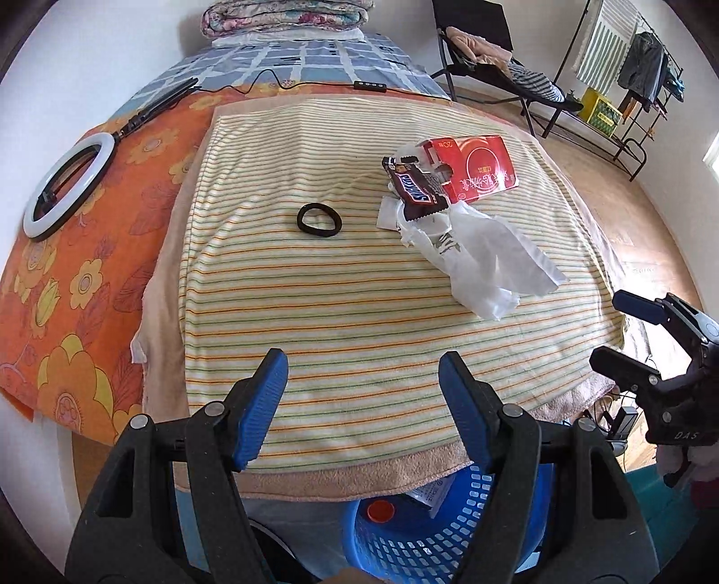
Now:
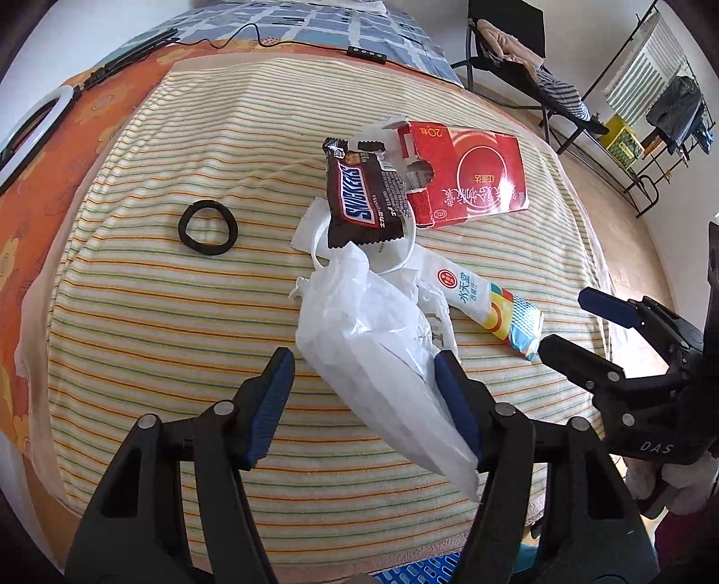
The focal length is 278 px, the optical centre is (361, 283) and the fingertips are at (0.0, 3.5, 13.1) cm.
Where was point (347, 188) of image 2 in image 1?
[406, 186]
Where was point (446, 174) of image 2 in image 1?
[460, 170]
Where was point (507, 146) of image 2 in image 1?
[495, 144]
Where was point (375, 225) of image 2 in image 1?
[432, 203]
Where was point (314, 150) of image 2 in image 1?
[370, 167]
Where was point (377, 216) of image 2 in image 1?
[431, 198]
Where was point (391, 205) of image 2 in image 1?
[436, 191]
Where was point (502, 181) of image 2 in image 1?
[496, 169]
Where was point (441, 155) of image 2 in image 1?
[454, 159]
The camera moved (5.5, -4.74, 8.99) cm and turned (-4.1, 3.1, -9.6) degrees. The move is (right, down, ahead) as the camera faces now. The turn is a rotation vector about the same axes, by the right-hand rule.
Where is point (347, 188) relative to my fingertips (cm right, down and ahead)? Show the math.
Match in image 1: (406, 186)
Lens distortion: too large to triangulate
Estimated depth ≈ 15.5 cm
Right of the camera ≈ -0.8 cm
Down from the camera ≈ -5.6 cm
From the fingertips = (right, down, depth) - fingertips = (-0.8, -5.6, 15.5) - (0.0, 3.5, 13.1) = (-0.8, -9.1, 2.4) cm
If I closed now, would that point be between the fingertips? no
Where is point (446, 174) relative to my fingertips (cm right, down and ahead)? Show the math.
Match in image 1: (460, 170)
Lens distortion: too large to triangulate
Estimated depth ≈ 18.3 cm
Right of the camera ≈ 6.1 cm
Down from the camera ≈ -7.9 cm
From the fingertips = (right, down, depth) - fingertips = (6.1, -7.9, 18.3) - (0.0, 3.5, 13.1) = (6.1, -11.4, 5.2) cm
If I closed now, would that point be between the fingertips? no
